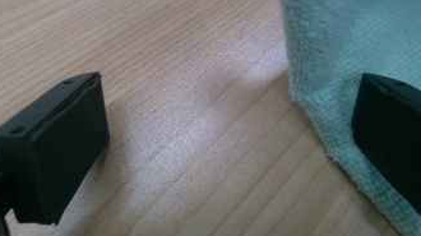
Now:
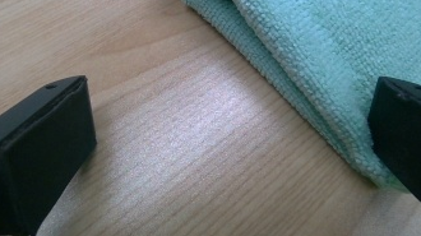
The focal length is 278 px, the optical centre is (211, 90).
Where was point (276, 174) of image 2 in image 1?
[148, 68]
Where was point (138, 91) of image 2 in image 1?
[38, 10]
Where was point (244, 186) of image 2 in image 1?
[119, 77]
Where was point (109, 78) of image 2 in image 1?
[14, 2]
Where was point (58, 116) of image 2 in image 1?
on the gripper
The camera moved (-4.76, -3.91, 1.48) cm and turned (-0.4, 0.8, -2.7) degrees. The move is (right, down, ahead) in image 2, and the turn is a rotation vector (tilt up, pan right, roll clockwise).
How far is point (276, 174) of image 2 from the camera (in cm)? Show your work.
Same point in image 1: (148, 68)
Lens distortion: small
With the camera's turn undone = (148, 68) rotated by (0.4, -0.8, 2.7) degrees = (145, 63)
Parallax in x = 145 - 276 = -131 px
Pixels from centre = 145 - 211 = -66 px
Depth = (focal length · move right - pixels from centre · move ahead) / parallax = (278 · (-4.76) - (-66) · 1.48) / (-131) = (-1323.28 - (-97.68)) / (-131) = -1225.6 / (-131) = 9.4 cm
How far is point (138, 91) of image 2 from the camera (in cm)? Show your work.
Same point in image 1: (38, 10)
Lens distortion: small
With the camera's turn undone = (38, 10) rotated by (0.4, -0.8, 2.7) degrees = (36, -1)
Parallax in x = 36 - 138 = -102 px
Pixels from centre = 36 - 211 = -175 px
Depth = (focal length · move right - pixels from centre · move ahead) / parallax = (278 · (-4.76) - (-175) · 1.48) / (-102) = (-1323.28 - (-259)) / (-102) = -1064.28 / (-102) = 10.4 cm
